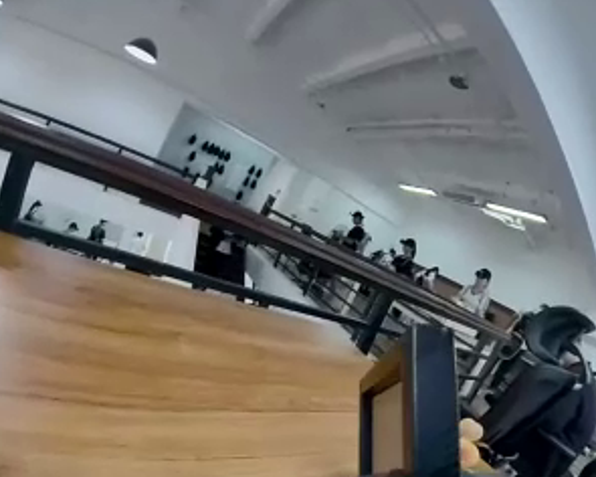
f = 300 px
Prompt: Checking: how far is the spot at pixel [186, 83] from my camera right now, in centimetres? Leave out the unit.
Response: 525.1

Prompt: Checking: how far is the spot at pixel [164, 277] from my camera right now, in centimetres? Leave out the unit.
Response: 90.6

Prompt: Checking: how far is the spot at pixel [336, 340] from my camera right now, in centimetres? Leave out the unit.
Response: 87.6

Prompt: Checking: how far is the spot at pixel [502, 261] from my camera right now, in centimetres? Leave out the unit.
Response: 436.8

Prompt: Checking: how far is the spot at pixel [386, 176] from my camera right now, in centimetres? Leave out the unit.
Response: 593.4

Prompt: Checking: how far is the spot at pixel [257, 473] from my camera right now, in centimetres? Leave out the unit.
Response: 29.2

